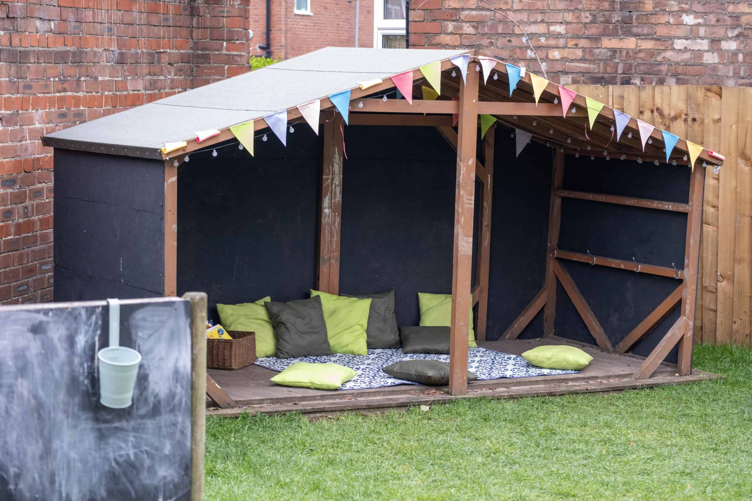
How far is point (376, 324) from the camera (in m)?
9.91
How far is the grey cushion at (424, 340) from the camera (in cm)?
1003.3
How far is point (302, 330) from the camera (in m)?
9.62
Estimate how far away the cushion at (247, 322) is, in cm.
953.5
